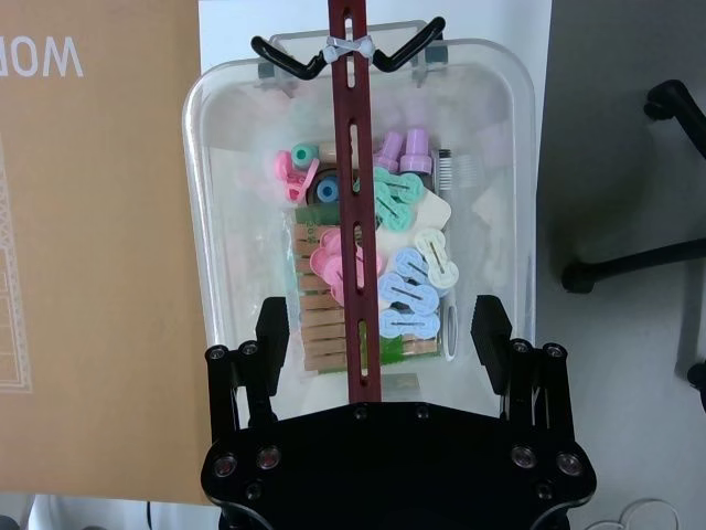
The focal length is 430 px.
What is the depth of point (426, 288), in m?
0.363
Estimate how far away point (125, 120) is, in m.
0.435
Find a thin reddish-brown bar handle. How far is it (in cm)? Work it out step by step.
Location: (351, 99)
Edge pixels: (341, 228), (374, 226)
Span in the image = √((374 - 341)² + (228 - 226)²) = 33 px
Real span ≈ 1.7 cm
Distance from the camera = focal length × real span / span in the image = 430 × 1.7 / 33 = 22.2 cm
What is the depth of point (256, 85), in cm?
24.8
